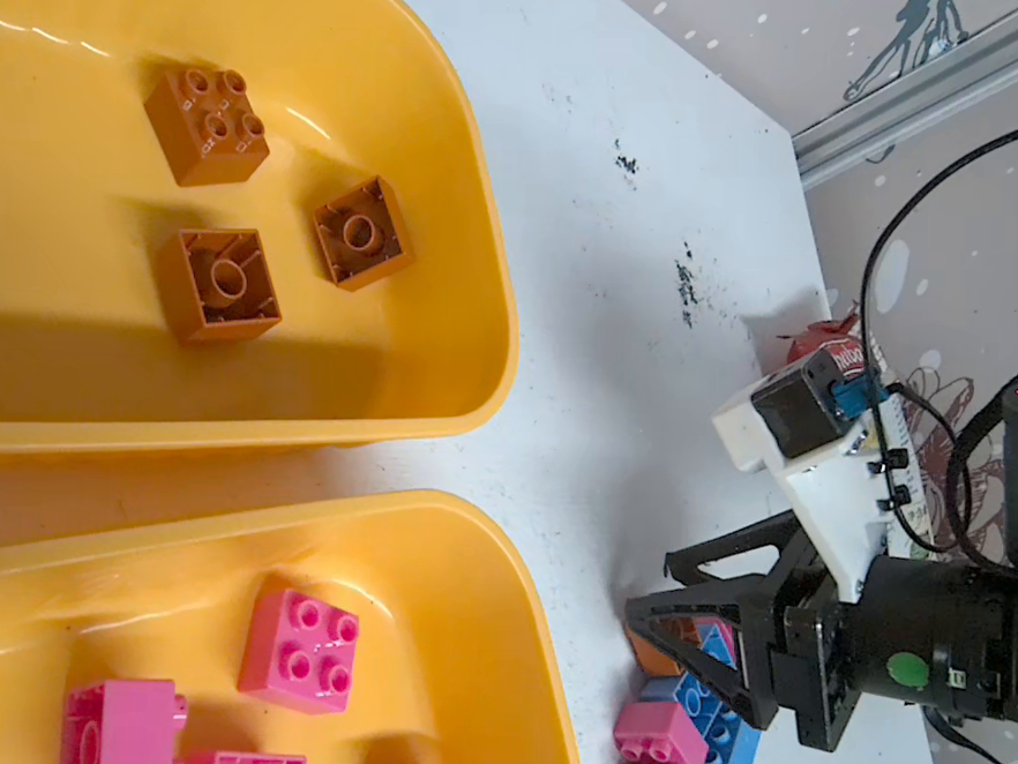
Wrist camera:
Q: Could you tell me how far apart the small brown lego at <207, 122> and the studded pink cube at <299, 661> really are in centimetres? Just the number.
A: 17.6
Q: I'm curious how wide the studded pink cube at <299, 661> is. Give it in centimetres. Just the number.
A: 3.6
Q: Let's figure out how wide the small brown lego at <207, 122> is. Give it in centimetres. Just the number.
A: 3.6
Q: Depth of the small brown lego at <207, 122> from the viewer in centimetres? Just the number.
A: 27.0
